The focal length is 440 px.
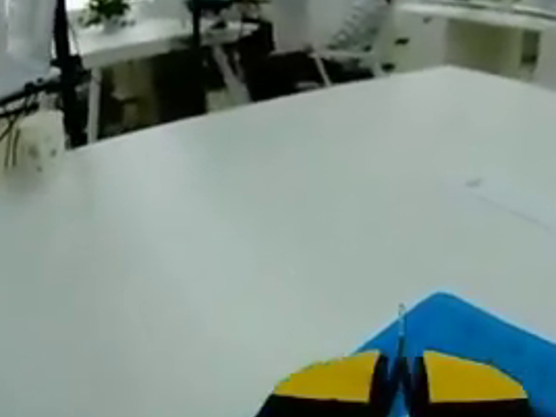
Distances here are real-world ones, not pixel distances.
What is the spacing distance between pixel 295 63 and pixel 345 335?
2.318 m

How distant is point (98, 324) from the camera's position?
328 millimetres

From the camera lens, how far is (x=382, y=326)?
30.6 centimetres

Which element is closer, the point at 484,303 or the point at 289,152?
the point at 484,303

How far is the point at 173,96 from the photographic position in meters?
2.557

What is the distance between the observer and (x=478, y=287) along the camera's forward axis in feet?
1.064

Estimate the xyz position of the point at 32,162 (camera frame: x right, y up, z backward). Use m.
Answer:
(-0.358, 0.048, -0.559)

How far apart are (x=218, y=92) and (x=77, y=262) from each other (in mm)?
2089

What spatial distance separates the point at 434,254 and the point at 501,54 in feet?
11.841

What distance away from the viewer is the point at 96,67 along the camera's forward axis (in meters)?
1.893

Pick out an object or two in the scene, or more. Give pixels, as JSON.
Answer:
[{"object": "tweezers", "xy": [401, 332]}]

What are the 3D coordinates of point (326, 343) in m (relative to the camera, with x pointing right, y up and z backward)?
(0.030, -0.095, -0.299)

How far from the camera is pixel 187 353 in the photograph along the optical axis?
301 mm

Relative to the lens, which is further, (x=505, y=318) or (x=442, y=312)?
(x=505, y=318)

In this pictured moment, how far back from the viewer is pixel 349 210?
45.3 cm

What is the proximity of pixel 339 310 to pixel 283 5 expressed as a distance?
484.9 centimetres

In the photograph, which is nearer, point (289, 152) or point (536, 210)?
point (536, 210)

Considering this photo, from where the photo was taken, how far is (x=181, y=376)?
11.08 inches
